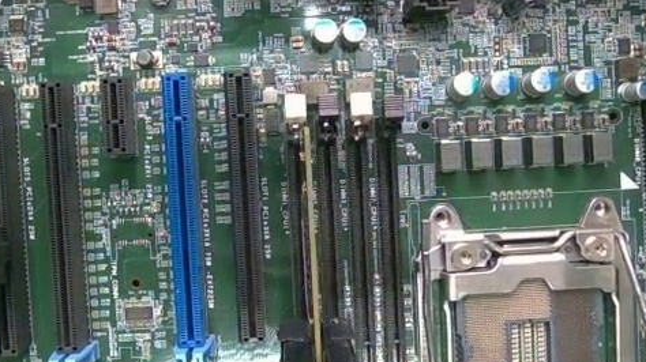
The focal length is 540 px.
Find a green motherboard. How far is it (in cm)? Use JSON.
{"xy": [496, 109], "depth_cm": 18.6}
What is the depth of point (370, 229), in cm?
18.5
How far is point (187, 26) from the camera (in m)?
0.184
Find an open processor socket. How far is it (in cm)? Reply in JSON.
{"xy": [530, 332], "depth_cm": 18.6}
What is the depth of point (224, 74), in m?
0.179
